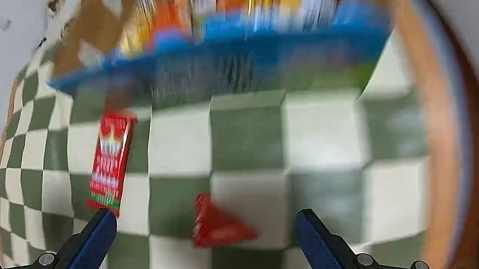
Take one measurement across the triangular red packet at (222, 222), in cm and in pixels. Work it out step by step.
Physical size ≈ 5.5 cm
Opposite edges: (194, 220), (251, 225)
Size in pixels = √((251 − 194)² + (225 − 220)²) = 57 px
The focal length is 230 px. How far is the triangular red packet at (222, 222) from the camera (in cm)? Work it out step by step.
Distance from the camera = focal length × physical size / size in pixels = 230 × 5.5 / 57 = 22.2 cm
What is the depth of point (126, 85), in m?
0.236
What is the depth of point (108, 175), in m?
0.275
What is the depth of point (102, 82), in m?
0.225
